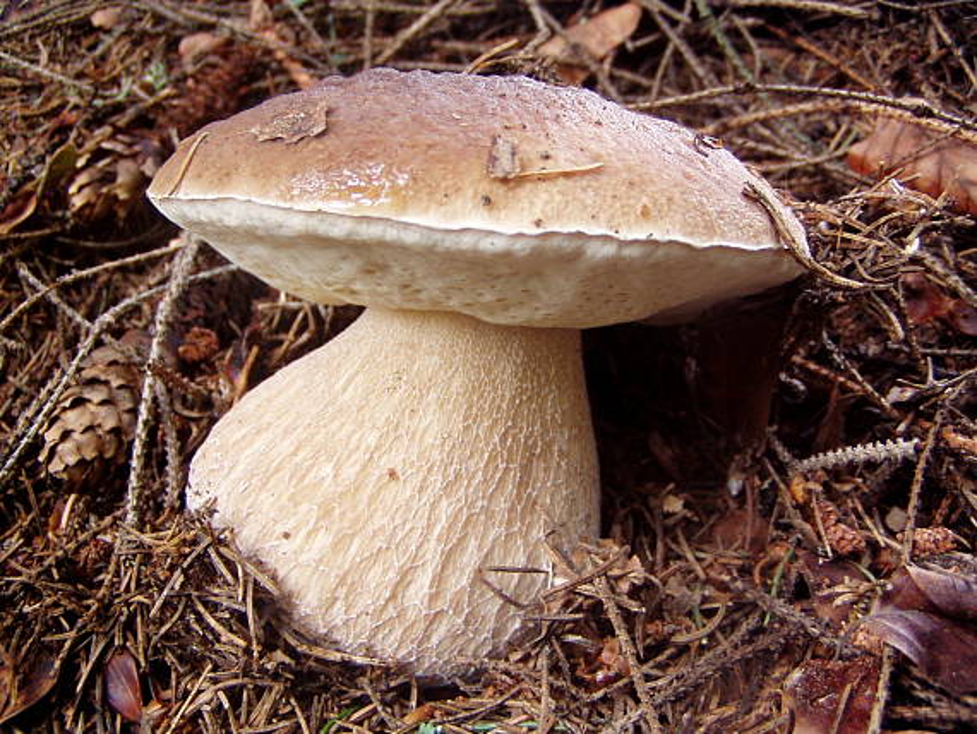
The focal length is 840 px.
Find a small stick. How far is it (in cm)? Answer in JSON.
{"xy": [153, 381], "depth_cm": 22.9}
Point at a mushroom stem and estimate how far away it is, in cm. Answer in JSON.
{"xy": [412, 481], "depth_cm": 19.7}
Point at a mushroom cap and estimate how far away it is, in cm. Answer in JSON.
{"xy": [479, 203], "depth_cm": 14.9}
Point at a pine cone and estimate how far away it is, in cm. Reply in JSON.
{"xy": [93, 419], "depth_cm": 22.6}
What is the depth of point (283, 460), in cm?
20.4
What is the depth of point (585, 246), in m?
0.15
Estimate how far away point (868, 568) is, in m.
0.20
